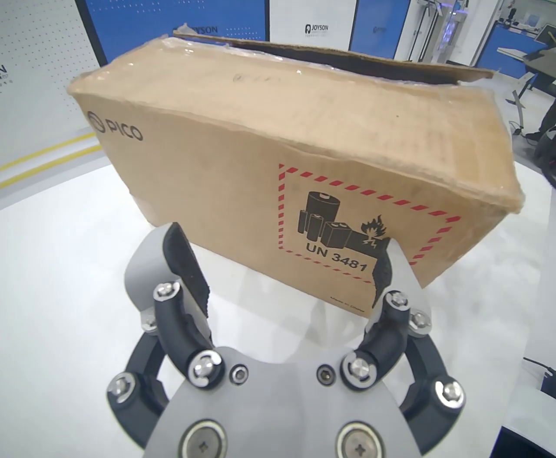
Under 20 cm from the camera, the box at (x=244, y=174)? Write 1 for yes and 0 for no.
1
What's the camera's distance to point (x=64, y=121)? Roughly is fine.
Point (x=64, y=121) lies at roughly 143 cm from the camera.
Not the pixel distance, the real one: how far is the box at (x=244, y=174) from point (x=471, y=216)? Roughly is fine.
The box at (x=244, y=174) and point (x=471, y=216) are 11 cm apart.
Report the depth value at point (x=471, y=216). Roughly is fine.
In this image, the depth of point (x=471, y=216) is roughly 9 cm.
